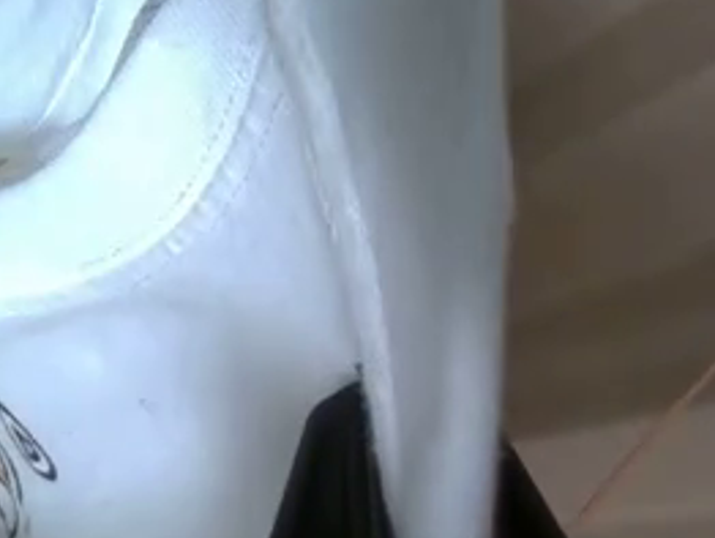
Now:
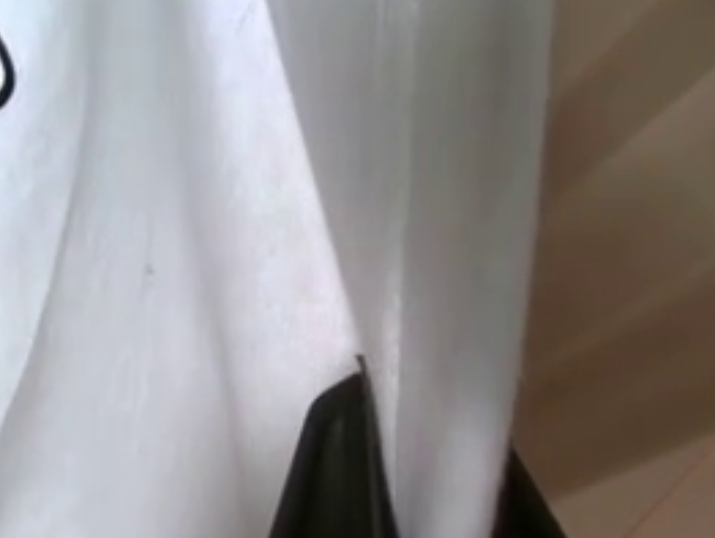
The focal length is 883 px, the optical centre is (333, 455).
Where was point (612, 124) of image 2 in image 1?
[663, 63]
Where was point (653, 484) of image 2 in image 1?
[625, 439]
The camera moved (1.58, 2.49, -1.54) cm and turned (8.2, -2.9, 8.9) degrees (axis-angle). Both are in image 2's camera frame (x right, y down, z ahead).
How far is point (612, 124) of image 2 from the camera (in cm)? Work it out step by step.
Match in image 1: (663, 63)
Lens distortion: small
With the camera's turn undone = (663, 63) rotated by (-8.2, 2.9, -8.9) degrees = (642, 153)
Parallax in x = 642 − 612 = 30 px
Pixels from centre = 642 − 333 = 309 px
Depth = (focal length × move right − pixels from centre × move ahead) ÷ parallax = (883 × 1.58 − 309 × (-1.54)) ÷ 30 = (1395.14 − (-475.86)) ÷ 30 = 1871 ÷ 30 = 62.4 cm
